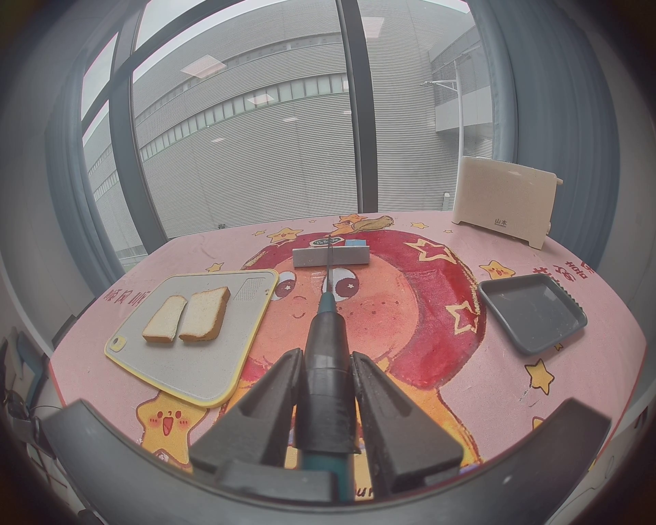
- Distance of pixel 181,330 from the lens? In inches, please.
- 6.2 inches
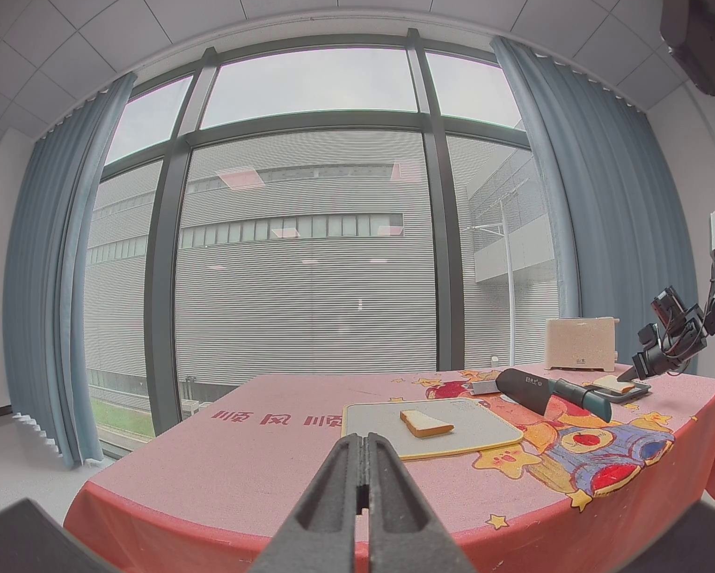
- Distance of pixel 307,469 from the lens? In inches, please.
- 8.9 inches
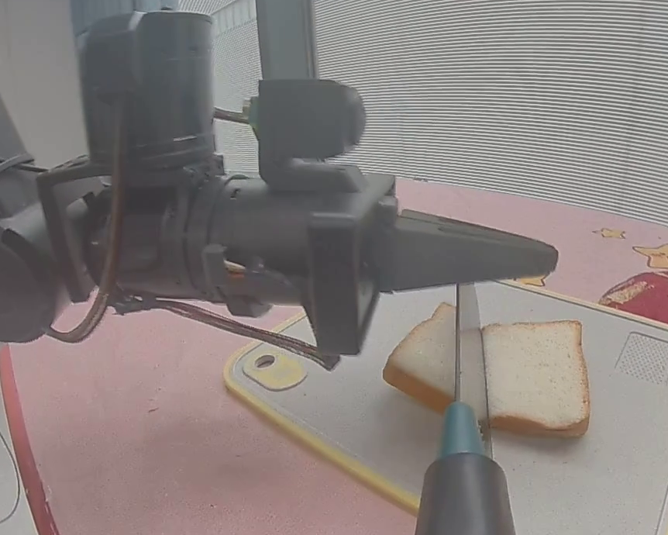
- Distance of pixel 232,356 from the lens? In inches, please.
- 10.5 inches
